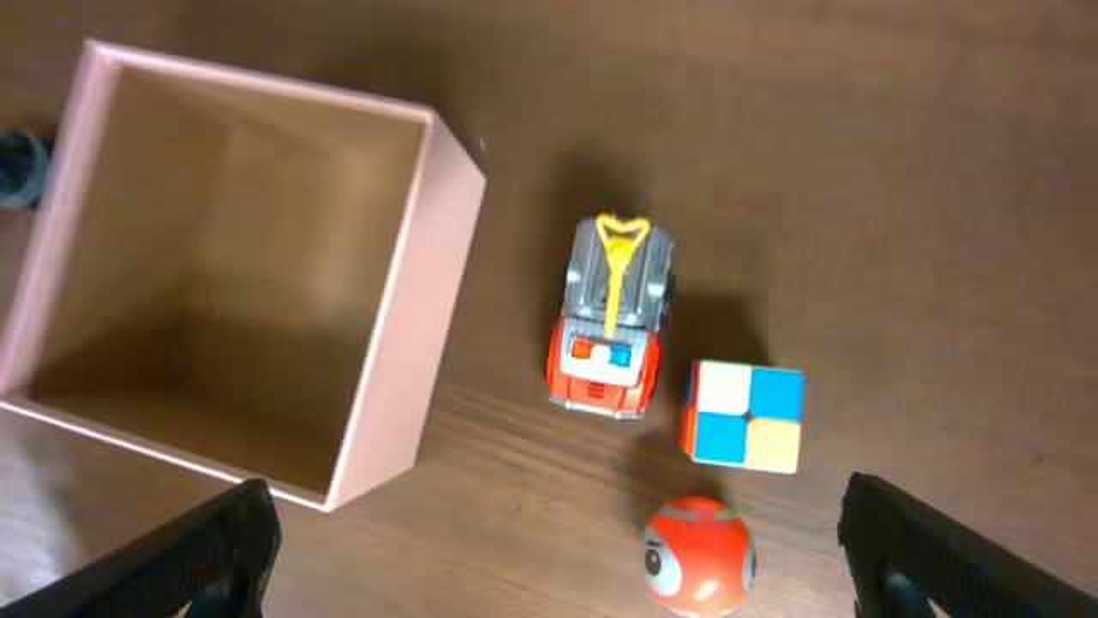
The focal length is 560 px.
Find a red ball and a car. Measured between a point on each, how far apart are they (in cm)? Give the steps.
Red ball: at (699, 548), depth ≈ 26.8 cm
Car: at (620, 282), depth ≈ 26.5 cm
Gap in the image plane ≈ 13.4 cm
Depth gap = 26.8 − 26.5 = 0.3 cm
Distance = √(gap in the image plane² + depth gap²) = √(13.4² + 0.3²) = 13.4 cm
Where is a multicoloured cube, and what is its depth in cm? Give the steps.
Position in the image: (742, 421)
Edge pixels: (687, 409), (799, 423)
Size in the image = √((799 − 687)² + (423 − 409)²) = 113 px
Physical size ≈ 5.4 cm
Distance = focal length × physical size / size in the image = 560 × 5.4 / 113 = 26.8 cm
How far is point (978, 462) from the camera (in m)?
0.303
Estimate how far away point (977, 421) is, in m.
0.305
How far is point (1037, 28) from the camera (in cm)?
31.8
